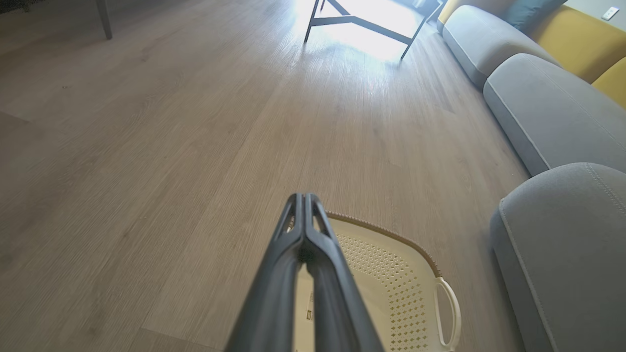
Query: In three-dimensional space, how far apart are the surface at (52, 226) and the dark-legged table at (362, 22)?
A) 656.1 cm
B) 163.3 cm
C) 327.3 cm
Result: B)
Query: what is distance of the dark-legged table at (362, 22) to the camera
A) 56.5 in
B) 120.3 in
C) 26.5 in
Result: A)
